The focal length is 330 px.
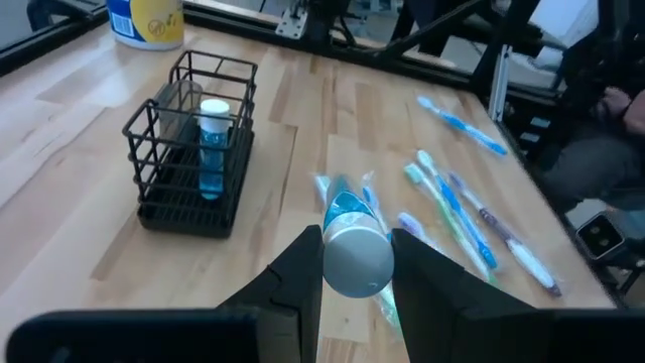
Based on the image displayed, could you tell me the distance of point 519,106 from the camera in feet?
2.389

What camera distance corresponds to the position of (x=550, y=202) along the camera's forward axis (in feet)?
1.500

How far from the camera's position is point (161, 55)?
20.56 inches

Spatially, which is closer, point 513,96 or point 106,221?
point 106,221

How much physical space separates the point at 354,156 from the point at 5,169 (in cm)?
36.2

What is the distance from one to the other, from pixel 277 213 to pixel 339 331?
13.0 cm

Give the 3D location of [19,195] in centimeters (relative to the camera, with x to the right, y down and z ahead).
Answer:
(-26.8, 0.9, 28.3)

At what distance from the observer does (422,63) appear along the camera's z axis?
73.4 cm

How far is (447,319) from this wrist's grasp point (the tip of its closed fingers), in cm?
4.9

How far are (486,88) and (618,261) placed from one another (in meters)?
0.440

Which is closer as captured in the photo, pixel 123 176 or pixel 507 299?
pixel 507 299

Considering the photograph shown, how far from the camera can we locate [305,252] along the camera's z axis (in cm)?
8.5

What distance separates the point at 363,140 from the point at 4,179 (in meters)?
0.393

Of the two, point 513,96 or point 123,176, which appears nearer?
point 123,176

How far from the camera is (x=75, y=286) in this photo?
23.8cm

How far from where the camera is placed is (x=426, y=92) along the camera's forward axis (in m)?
0.662

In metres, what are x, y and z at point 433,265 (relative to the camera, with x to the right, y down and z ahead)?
(0.026, 0.019, 0.077)

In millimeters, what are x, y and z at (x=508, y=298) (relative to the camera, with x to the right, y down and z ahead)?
(35, 22, 62)

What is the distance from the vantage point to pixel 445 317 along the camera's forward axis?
6.3cm

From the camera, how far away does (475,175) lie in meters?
0.469

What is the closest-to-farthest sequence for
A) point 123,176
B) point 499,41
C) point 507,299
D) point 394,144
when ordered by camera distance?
point 507,299, point 123,176, point 394,144, point 499,41

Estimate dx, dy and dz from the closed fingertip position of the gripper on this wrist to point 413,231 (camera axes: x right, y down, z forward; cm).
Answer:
(8.4, 3.1, 23.8)

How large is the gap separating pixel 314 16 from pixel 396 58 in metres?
0.196

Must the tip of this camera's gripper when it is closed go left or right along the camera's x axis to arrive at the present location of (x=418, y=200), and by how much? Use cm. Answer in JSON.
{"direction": "right", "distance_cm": 10.4}

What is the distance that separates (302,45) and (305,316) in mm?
676

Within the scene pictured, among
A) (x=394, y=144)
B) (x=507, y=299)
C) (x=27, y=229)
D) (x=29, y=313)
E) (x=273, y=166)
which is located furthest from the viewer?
(x=394, y=144)

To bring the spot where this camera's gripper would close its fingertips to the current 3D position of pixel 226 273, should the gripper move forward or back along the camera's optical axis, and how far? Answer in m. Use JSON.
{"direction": "forward", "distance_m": 0.163}
